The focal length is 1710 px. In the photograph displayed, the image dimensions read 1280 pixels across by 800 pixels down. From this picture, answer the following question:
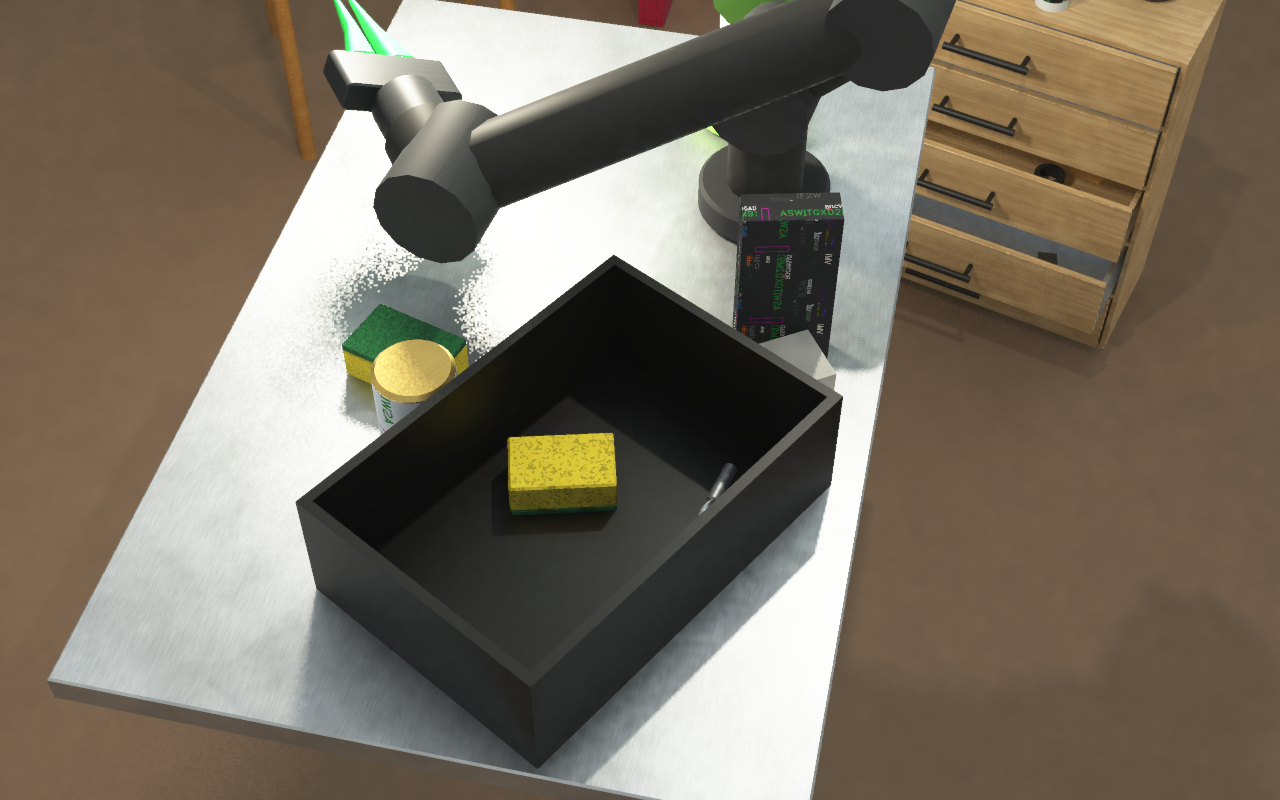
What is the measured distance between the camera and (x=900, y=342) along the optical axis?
2774 mm

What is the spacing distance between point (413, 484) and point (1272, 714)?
139.3 cm

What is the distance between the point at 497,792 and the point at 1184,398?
125.0 centimetres

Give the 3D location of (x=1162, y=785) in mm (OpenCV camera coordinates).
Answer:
(685, 506, 2246)

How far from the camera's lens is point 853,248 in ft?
5.692

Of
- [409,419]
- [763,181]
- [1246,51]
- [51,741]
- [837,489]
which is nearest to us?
[409,419]

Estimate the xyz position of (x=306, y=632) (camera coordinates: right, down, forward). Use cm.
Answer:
(-27.8, 19.4, 142.8)

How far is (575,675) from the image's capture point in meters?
1.306

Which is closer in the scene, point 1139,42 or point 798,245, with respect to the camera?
point 798,245

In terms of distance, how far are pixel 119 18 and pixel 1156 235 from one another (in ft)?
6.565

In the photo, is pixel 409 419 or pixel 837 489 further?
pixel 837 489

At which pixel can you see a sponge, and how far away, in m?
[562, 474], 1.488 m

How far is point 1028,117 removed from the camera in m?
2.513

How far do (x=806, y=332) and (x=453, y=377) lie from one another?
0.332 metres

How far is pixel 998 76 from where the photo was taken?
2491mm

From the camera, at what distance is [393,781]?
2.248 m

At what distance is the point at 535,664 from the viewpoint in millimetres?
1404

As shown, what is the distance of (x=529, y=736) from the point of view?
1314mm
